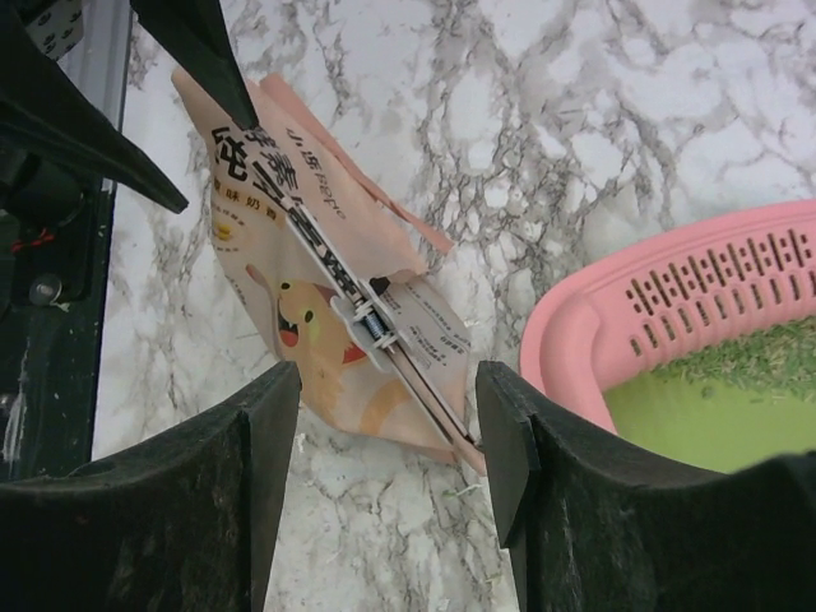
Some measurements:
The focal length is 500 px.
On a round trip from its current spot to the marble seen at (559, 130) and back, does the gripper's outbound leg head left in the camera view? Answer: no
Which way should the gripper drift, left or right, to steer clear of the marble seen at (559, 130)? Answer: left
